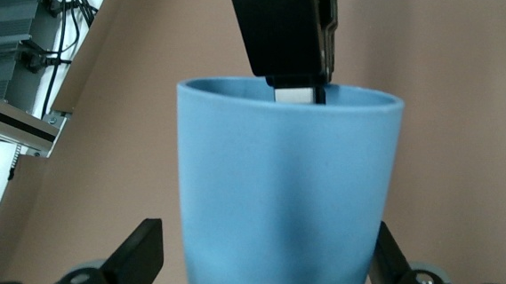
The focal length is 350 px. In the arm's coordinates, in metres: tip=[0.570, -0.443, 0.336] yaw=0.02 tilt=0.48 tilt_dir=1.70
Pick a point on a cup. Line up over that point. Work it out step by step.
Cup: at (285, 191)
Going straight down, the gripper lands at: (265, 227)
Error right in the image ≈ 0.014 m
Error up in the image ≈ 0.009 m
Image right, in the arm's axes = (cos(yaw), sin(yaw)) = (cos(0.02), sin(0.02)) = (1.000, 0.020)
Image up, in the arm's axes = (-sin(yaw), cos(yaw)) = (-0.020, 1.000)
Move = error right · image right + error up · image up = 0.014 · (1.000, 0.020) + 0.009 · (-0.020, 1.000) = (0.014, 0.009) m
Goal = tip + move = (0.570, -0.443) + (0.014, 0.009) = (0.584, -0.434) m
Length of the move = √(0.014² + 0.009²) = 0.017 m
Lined up already (within 0.02 m)? 0.017 < 0.02, so yes
